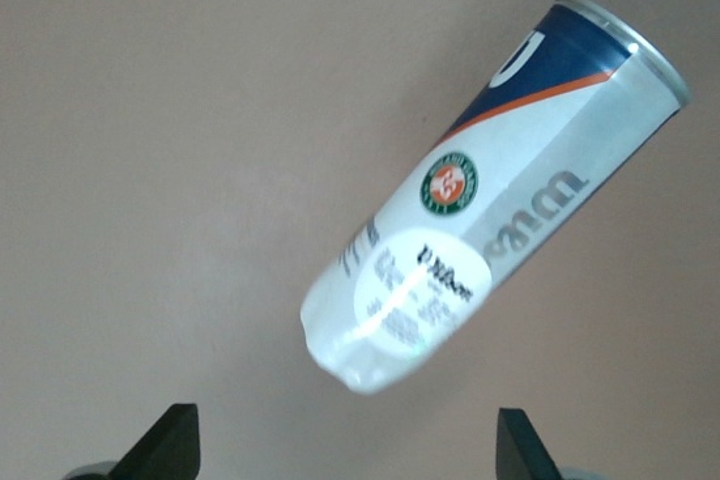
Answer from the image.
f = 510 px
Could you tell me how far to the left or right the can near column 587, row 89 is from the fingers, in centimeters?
8.7 centimeters to the right
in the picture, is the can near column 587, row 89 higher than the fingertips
yes
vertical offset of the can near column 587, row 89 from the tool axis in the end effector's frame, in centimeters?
11.7 centimeters up
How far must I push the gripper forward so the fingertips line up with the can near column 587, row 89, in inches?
1.3 inches
